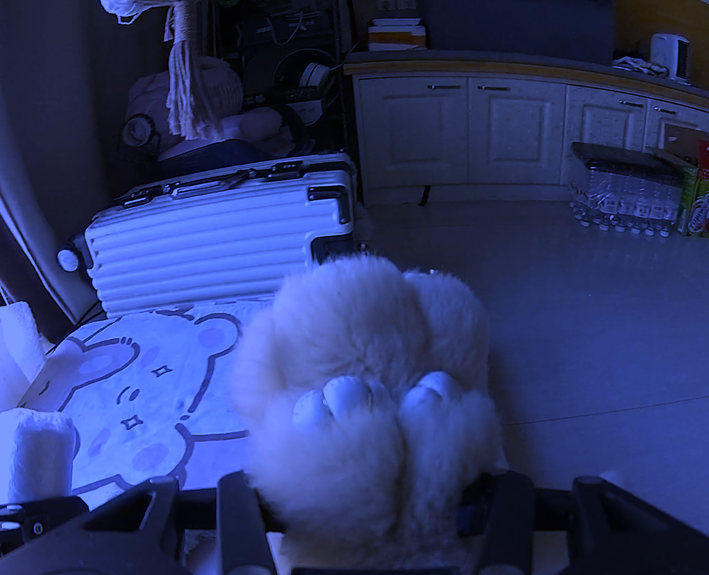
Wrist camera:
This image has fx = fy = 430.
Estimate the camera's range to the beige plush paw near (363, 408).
9.4 cm, roughly.
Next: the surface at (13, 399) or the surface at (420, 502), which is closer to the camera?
The surface at (420, 502) is in front.
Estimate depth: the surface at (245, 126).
It's roughly 87.7 cm from the lens.
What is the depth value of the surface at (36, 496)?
Approximately 13.5 cm.
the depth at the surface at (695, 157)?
Roughly 121.4 cm from the viewpoint.
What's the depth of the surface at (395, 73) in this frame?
It's about 126.4 cm away.
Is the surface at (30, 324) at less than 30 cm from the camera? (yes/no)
No
